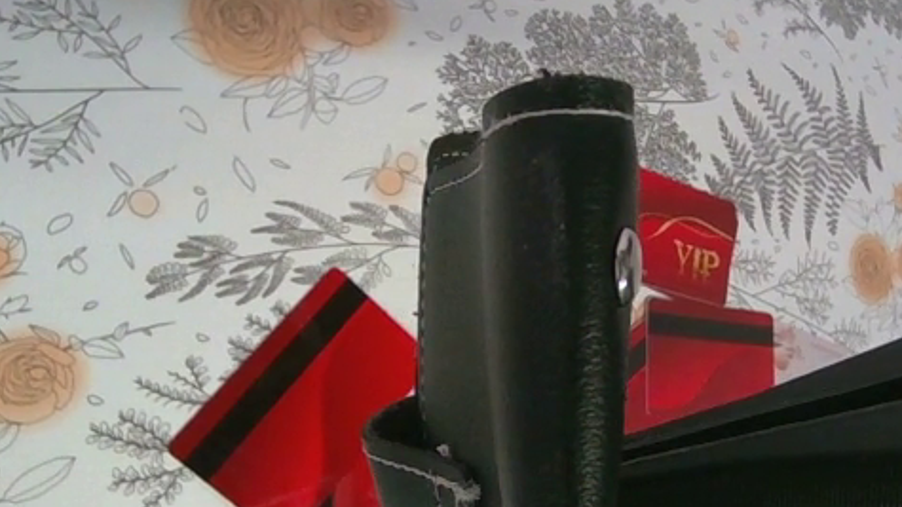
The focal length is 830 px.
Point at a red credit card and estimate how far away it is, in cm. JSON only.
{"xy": [690, 217], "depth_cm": 40.4}
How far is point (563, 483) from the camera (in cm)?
7.4
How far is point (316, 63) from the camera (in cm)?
31.0
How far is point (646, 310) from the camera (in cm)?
38.4
